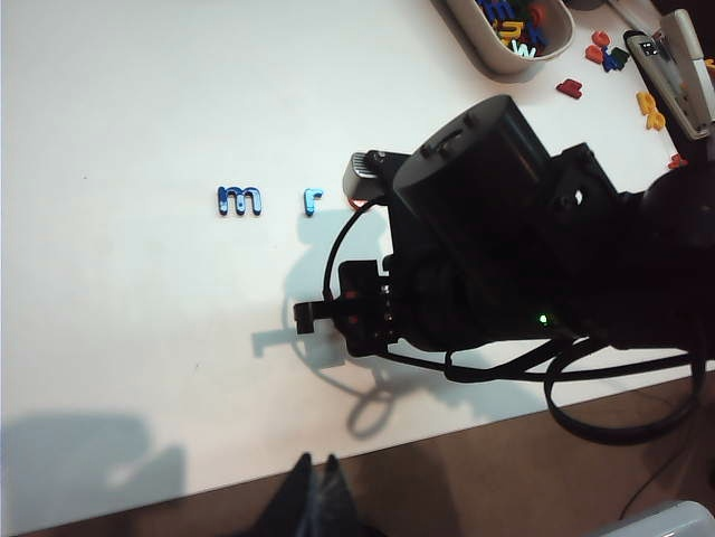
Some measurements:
Question: depth from camera for the surface at column 564, row 139
(Unit: cm) Roughly is fine.
Answer: about 57 centimetres

Question: How far does the surface at column 379, row 34 lie from the point of view of this shot? (Unit: cm) Roughly is fine.
Answer: about 54 centimetres

Question: Of the surface at column 411, row 313 and the surface at column 312, row 46, is the latter farther from the camera?
Answer: yep

Question: Next: the surface at column 113, row 448 or the surface at column 257, row 107, which is closer to the camera?
Answer: the surface at column 113, row 448

Question: Compute the depth of the surface at column 190, row 180 in camera coordinates. (Unit: cm) Roughly is fine.
Answer: about 41 centimetres

Question: Distance, the surface at column 113, row 448 to the surface at column 411, row 313? (Unit: cm) Roughly is fine.
Answer: about 21 centimetres

